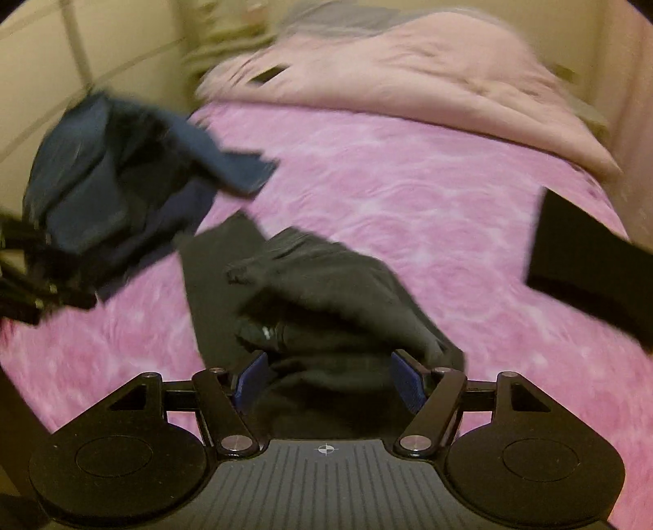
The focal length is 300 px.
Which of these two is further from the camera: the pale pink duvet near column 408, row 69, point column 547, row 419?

In terms of distance to the camera, between the pale pink duvet near column 408, row 69 and point column 547, row 419 the larger belongs to the pale pink duvet near column 408, row 69.

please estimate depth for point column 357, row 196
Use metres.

Point column 357, row 196 appears at a camera distance of 0.549m.

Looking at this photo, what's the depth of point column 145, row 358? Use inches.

The range from the camera to point column 145, row 358 is 14.4in.

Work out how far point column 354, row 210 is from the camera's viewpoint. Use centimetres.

In camera coordinates, point column 354, row 210 has a depth of 52.7cm.

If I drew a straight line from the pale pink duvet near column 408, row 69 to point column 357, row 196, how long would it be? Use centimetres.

Measured in 3D, the distance from the pale pink duvet near column 408, row 69 to point column 357, row 196 is 52.9cm.

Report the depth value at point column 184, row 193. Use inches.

Point column 184, row 193 has a depth from the camera of 20.1in.

